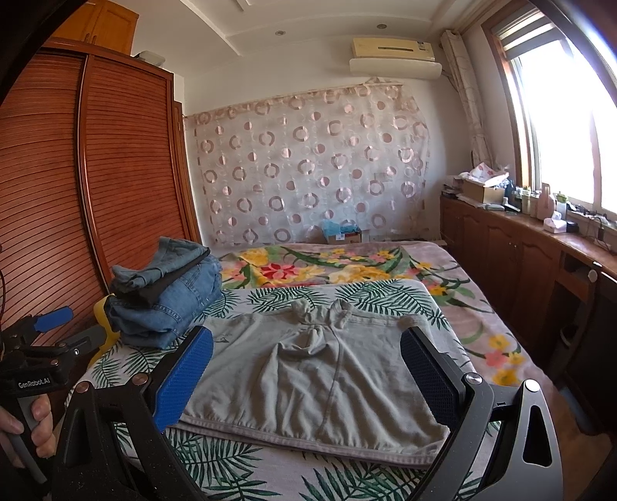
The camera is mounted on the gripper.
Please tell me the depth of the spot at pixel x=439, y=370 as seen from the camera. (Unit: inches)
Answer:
2.9 inches
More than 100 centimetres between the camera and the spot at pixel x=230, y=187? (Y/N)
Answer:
Y
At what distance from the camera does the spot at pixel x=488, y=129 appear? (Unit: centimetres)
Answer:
131.8 centimetres
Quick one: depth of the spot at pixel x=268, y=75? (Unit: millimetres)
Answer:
1798 millimetres
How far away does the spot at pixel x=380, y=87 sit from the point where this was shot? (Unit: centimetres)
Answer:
169.1 centimetres
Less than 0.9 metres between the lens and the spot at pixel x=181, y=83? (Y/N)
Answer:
N
